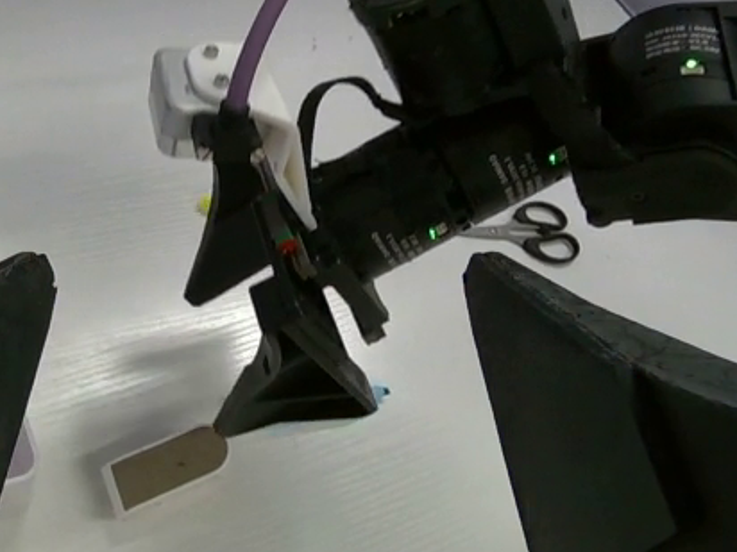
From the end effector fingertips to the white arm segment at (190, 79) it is 11.9cm.
